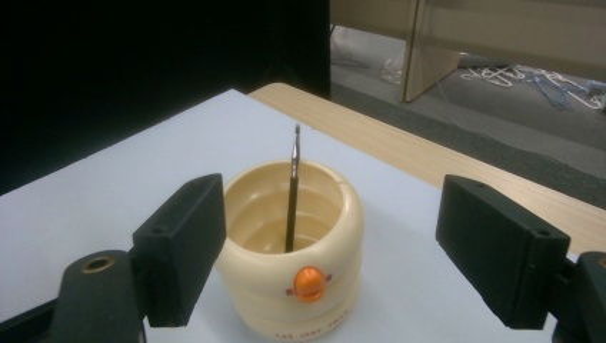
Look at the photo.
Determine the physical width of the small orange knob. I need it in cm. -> 1.6 centimetres
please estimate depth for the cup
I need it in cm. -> 16.7 centimetres
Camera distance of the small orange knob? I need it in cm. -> 16.3 centimetres
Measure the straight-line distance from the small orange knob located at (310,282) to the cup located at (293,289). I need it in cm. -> 1.1 centimetres
